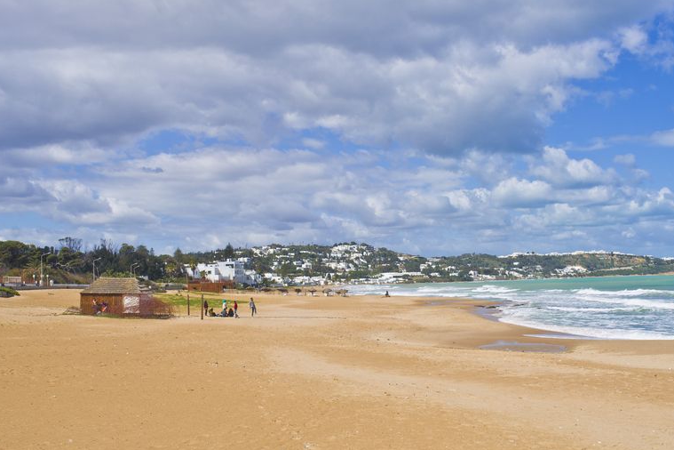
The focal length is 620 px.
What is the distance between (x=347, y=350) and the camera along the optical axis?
2146 centimetres

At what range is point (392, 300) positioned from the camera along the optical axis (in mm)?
79194

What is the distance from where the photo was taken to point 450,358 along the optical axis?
64.6ft

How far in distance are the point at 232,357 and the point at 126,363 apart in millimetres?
3156

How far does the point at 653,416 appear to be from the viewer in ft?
37.1

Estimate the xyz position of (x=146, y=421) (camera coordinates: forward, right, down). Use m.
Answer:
(10.28, -3.11, 3.24)

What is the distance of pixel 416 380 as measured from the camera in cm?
1522

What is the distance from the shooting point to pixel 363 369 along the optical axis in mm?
16969

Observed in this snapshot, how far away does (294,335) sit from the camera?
2665 centimetres

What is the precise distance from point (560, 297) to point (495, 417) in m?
62.7

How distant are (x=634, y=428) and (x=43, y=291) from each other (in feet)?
215

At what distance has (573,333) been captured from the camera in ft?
96.6

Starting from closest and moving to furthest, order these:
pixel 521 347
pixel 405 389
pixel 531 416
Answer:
1. pixel 531 416
2. pixel 405 389
3. pixel 521 347

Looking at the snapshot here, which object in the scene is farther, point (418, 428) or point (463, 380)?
point (463, 380)

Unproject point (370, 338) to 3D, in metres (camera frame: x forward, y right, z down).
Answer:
(27.95, 1.55, 5.18)

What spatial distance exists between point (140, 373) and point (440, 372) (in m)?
7.73

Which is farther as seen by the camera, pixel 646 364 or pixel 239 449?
pixel 646 364

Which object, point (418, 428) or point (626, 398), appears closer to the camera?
point (418, 428)

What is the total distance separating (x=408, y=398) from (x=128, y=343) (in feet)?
39.5

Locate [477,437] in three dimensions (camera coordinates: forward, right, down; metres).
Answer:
(9.62, 2.24, 3.38)

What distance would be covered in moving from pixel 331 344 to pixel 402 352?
3384mm

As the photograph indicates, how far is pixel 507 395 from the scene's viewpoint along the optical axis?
13338 mm

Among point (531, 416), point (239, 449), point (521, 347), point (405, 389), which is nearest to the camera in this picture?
point (239, 449)
